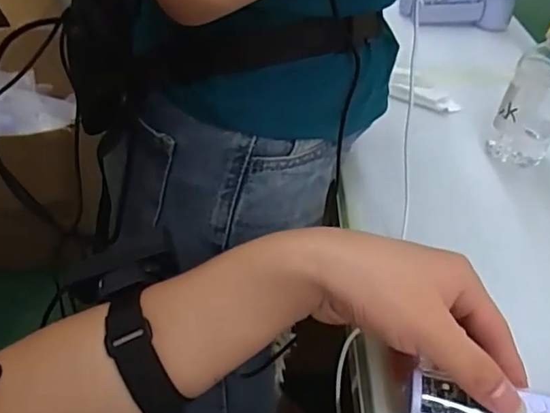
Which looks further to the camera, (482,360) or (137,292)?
(137,292)

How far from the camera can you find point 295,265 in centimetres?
29.7

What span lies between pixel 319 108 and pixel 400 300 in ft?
0.568

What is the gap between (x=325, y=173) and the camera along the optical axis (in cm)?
45.1

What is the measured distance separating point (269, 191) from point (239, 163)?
0.116ft

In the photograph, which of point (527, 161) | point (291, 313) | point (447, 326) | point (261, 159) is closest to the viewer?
point (447, 326)

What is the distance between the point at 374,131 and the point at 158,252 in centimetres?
33.3

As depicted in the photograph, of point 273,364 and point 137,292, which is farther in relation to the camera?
point 273,364

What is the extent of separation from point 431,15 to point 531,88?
329 mm

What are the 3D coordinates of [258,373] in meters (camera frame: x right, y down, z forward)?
(-0.017, 0.170, 0.558)

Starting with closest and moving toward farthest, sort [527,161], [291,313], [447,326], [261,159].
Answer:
[447,326] < [291,313] < [261,159] < [527,161]

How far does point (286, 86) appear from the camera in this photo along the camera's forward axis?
1.257 feet

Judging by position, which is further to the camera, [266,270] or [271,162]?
[271,162]

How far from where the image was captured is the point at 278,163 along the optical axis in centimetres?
41.0

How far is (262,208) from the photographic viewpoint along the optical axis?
16.64 inches

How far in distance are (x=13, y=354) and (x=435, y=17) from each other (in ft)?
2.433

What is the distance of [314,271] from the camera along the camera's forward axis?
11.58 inches

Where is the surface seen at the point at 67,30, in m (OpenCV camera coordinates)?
(-0.191, -0.161, 0.485)

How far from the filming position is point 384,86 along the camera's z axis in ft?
1.568

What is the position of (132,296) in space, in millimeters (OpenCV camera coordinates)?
(-87, 55, 330)

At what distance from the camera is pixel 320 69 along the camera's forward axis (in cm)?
39.2

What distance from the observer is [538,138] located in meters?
0.538

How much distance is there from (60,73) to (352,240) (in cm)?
140.5
